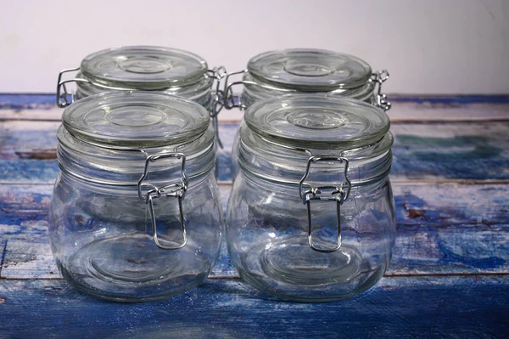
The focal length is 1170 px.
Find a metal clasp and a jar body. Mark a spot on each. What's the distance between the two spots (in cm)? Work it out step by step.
Metal clasp: at (165, 193), depth ~ 72.0 cm
Jar body: at (127, 239), depth ~ 79.9 cm
Offset across the image ~ 4.6 cm
Depth offset = 79.9 - 72.0 = 7.9 cm
Distance = sqrt(offset across the image**2 + depth offset**2) = sqrt(4.6**2 + 7.9**2) = 9.1 cm
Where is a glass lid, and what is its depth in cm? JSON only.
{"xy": [135, 119], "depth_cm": 74.2}
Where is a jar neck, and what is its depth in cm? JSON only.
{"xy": [135, 161], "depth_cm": 71.6}
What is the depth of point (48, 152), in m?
0.997
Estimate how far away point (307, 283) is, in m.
0.763
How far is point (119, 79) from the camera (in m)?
0.828
